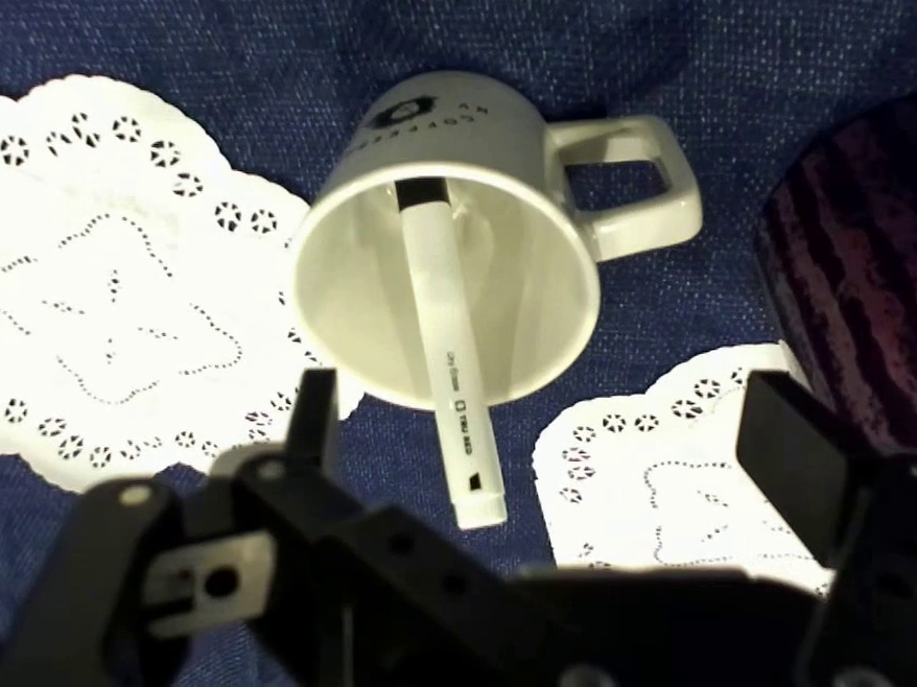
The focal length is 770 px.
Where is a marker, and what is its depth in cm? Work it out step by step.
Location: (450, 342)
Edges: (425, 358), (477, 349)
Apparent size = sqrt((477 - 425)**2 + (358 - 349)**2) = 53 px
Physical size ~ 1.7 cm
Distance = focal length * physical size / apparent size = 770 * 1.7 / 53 = 24.7 cm
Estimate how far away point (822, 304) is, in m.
0.249
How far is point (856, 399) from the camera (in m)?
0.221
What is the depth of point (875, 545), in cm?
9.2
